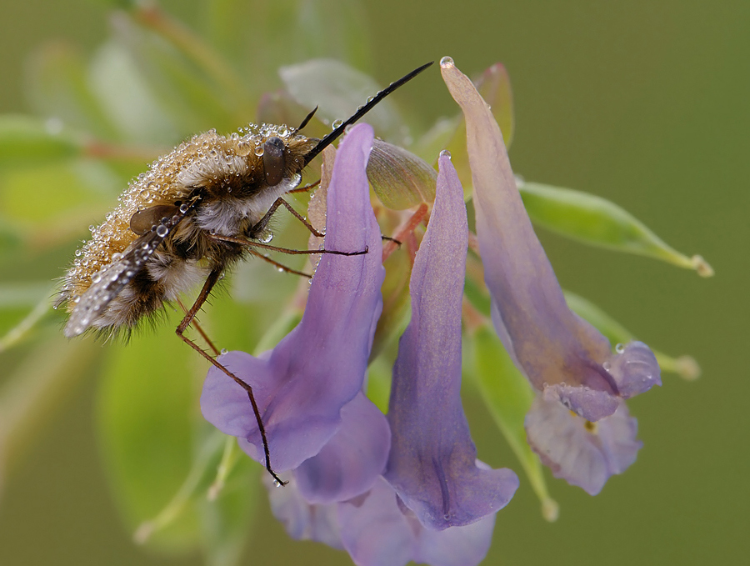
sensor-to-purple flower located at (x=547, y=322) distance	51 mm.
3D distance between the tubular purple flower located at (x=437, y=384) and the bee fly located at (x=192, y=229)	14 mm.
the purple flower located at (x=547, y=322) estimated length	19 mm.
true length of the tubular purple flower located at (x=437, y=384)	15 mm.
